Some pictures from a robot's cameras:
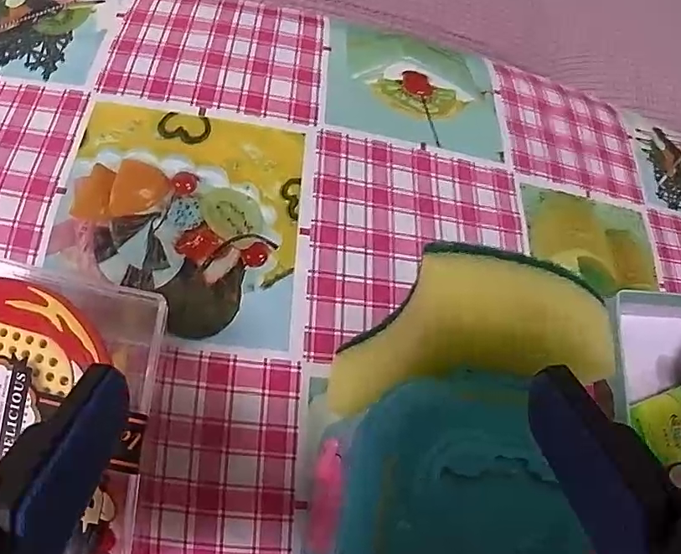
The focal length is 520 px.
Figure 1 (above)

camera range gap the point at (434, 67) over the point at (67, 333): 17.2 cm
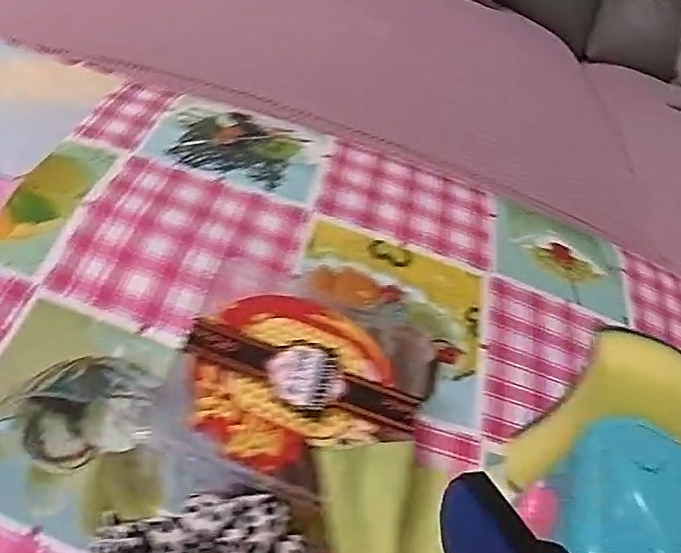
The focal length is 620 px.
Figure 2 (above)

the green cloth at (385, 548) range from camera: 19.3 cm
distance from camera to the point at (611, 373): 24.2 cm
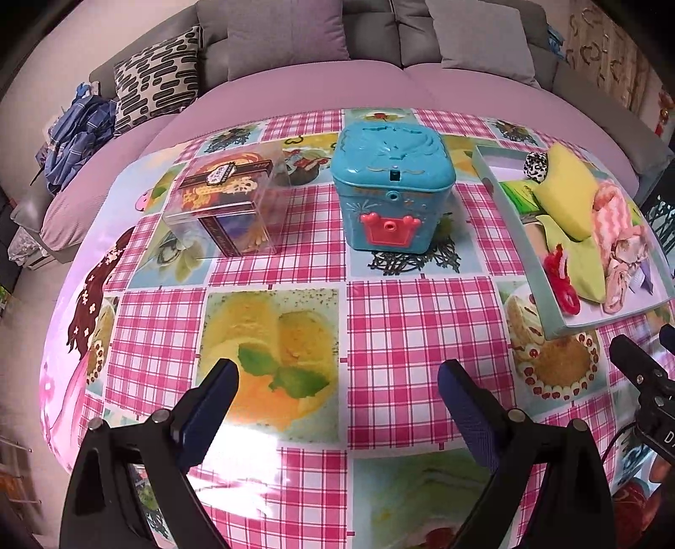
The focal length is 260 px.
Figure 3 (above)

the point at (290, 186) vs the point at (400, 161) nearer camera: The point at (400, 161)
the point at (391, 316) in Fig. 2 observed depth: 35.1 cm
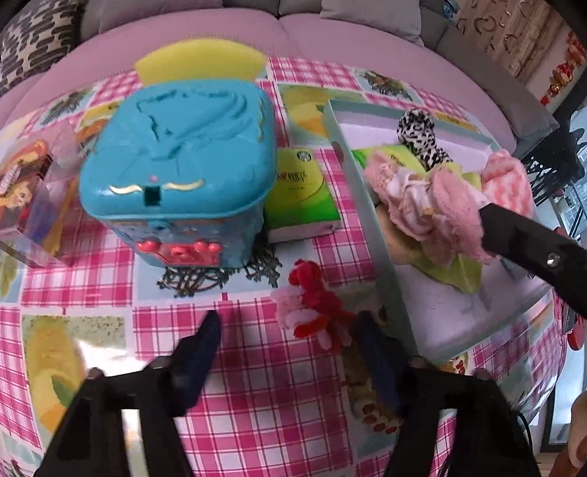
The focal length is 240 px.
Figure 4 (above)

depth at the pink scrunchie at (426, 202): 9.6 cm
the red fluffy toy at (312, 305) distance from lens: 12.2 cm
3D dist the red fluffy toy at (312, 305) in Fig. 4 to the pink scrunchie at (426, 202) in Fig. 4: 7.6 cm
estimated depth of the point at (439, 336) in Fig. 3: 17.5 cm
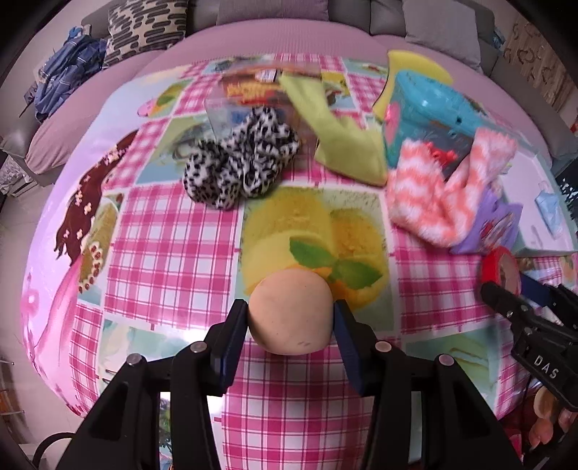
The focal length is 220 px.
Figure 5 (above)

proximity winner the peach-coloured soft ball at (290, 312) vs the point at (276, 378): The peach-coloured soft ball at (290, 312)
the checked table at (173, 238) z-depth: 16.4 cm
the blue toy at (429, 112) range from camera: 11.5 cm
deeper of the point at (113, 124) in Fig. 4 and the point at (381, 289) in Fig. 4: The point at (381, 289) in Fig. 4
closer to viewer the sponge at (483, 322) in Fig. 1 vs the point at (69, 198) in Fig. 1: The sponge at (483, 322) in Fig. 1
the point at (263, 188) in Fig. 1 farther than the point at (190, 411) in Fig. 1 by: 4.6 cm
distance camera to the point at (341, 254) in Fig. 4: 16.6 cm
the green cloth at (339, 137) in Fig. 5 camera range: 14.0 cm
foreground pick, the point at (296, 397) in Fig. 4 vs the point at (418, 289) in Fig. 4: The point at (296, 397) in Fig. 4
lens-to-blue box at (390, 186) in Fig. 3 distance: 14.3 cm
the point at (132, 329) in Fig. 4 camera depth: 11.7 cm
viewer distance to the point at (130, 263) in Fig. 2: 32.0 cm
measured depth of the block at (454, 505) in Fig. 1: 12.6 cm
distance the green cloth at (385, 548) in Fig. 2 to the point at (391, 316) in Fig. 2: 17.3 cm
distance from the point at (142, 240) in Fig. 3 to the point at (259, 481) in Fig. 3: 30.4 cm
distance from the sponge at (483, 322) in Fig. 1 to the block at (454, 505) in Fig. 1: 5.2 cm
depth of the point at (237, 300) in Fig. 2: 25.0 cm
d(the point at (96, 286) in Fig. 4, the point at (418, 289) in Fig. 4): 23.0 cm
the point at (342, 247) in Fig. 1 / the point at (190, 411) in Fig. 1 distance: 10.4 cm
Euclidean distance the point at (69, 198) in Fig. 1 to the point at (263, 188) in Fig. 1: 9.4 cm
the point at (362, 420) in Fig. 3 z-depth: 15.3 cm
